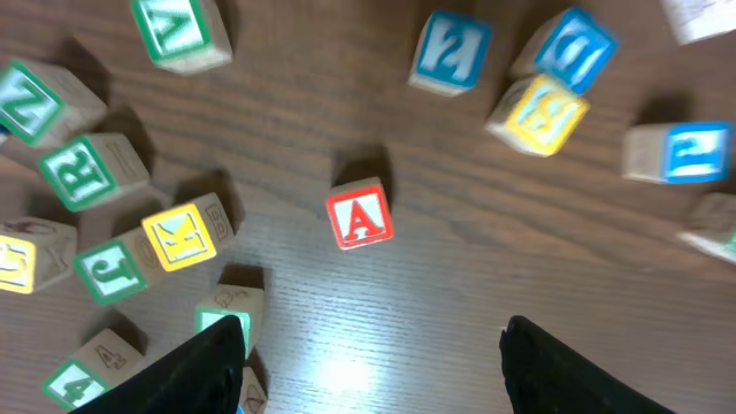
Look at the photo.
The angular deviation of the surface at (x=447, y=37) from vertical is 88°.
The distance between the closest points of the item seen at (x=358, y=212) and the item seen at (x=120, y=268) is 100 millimeters.
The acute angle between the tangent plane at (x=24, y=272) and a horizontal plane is 1°.
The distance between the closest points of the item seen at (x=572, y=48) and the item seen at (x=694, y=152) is 48 millimeters.
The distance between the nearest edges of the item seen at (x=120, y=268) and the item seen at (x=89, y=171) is 18 millimeters.
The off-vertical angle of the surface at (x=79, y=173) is 89°.
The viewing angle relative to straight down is 12°.
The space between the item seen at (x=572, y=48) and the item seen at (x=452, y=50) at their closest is 22 millimeters.
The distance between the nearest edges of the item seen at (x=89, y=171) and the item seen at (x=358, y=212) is 102 millimeters.
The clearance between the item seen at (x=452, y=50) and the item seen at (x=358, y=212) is 51 millimeters.
